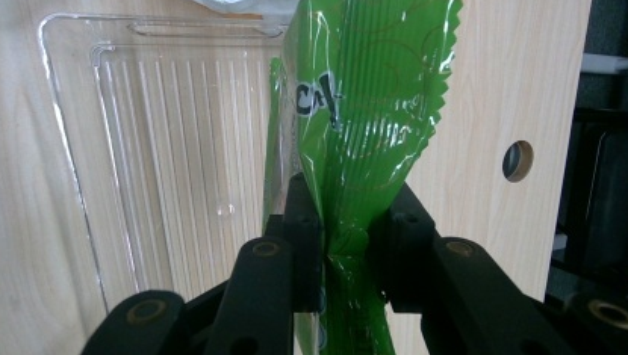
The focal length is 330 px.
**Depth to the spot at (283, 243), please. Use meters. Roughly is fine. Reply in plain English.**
The spot at (283, 243) lies at roughly 0.07 m from the camera.

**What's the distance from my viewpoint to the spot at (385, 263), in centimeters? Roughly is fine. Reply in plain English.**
Along the camera's viewing axis, the spot at (385, 263) is 8 cm out.

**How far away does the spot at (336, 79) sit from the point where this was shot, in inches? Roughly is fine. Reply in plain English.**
Measured from the camera, the spot at (336, 79) is 3 in away.

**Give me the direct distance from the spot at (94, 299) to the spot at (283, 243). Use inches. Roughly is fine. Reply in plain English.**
The estimated distance from the spot at (283, 243) to the spot at (94, 299) is 10 in.

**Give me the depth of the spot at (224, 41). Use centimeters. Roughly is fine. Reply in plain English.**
The distance between the lens and the spot at (224, 41) is 24 cm.

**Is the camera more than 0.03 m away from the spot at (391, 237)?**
Yes.

